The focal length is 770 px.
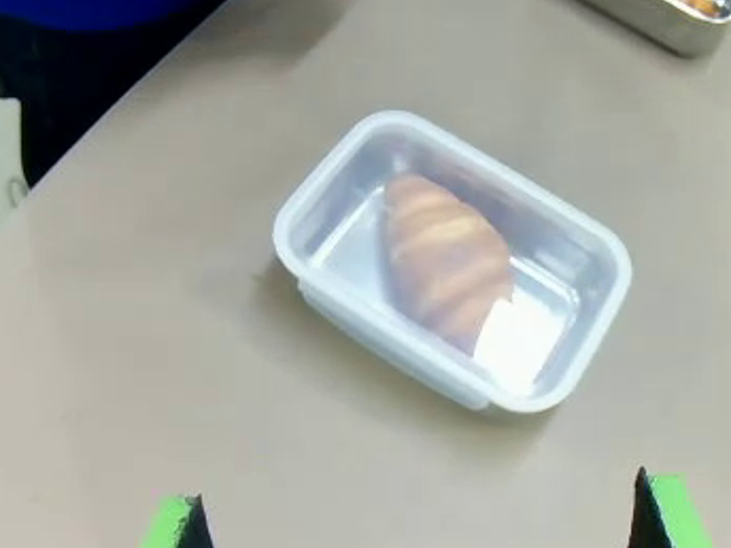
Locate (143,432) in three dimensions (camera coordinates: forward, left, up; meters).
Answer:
(0.431, 0.130, -0.092)

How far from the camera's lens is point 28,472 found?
0.414m

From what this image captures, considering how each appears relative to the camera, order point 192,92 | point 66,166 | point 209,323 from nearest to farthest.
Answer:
1. point 209,323
2. point 66,166
3. point 192,92

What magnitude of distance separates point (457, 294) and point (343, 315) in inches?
2.66

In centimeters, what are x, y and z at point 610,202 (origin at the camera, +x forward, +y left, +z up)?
(52.7, -17.4, 5.1)

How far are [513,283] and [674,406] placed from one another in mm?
134

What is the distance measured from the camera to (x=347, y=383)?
455 mm

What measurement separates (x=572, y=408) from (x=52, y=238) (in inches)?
13.87

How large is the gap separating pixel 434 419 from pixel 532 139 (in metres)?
0.225

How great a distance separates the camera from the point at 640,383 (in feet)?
1.532

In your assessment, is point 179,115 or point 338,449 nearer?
point 338,449

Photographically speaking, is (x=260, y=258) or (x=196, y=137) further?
(x=196, y=137)

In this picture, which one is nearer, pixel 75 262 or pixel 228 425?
pixel 228 425

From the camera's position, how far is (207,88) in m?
0.548

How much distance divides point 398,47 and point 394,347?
0.864ft

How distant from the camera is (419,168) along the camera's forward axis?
0.495m

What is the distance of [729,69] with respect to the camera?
604 mm

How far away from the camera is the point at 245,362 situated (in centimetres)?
45.6

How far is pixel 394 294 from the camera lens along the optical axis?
47.6 cm

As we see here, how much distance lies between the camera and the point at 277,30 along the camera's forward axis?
579 mm

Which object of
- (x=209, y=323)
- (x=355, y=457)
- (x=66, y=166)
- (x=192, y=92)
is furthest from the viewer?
(x=192, y=92)

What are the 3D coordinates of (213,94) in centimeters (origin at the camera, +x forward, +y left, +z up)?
(54.6, 11.1, 13.1)

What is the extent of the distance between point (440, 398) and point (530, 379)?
5.7 centimetres
